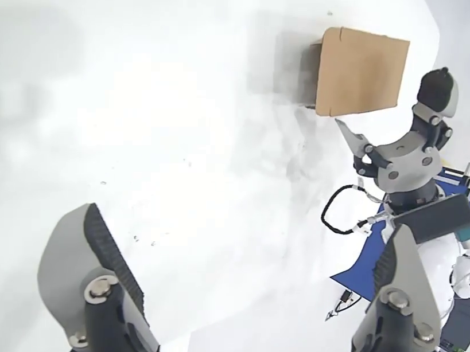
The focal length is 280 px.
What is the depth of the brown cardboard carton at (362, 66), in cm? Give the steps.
Physical size ≈ 8.4 cm
Edges: (359, 112), (365, 32)
Size in pixels = √((365 − 359)² + (112 − 32)²) = 80 px
Depth = focal length × physical size ÷ size in pixels = 280 × 8.4 ÷ 80 = 29.4 cm
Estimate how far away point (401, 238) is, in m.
0.11
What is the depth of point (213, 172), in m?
0.31
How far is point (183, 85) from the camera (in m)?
0.25
